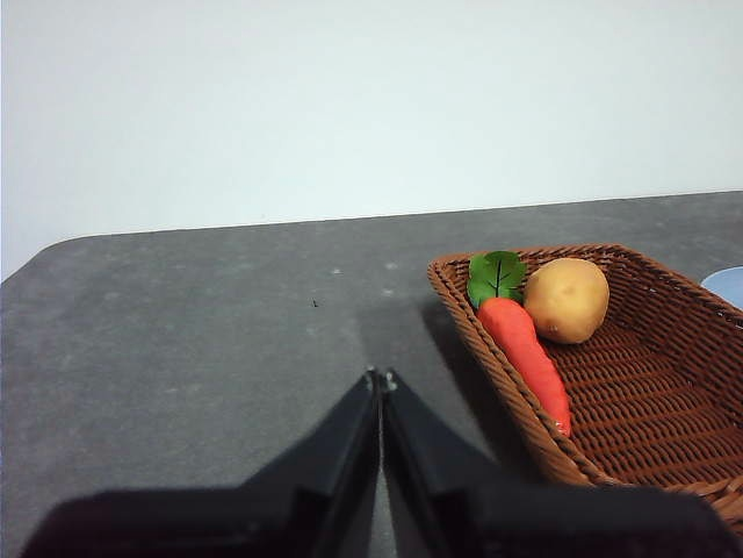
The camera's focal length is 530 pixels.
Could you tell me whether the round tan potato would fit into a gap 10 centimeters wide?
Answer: Yep
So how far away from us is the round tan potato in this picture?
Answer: 39.5 centimeters
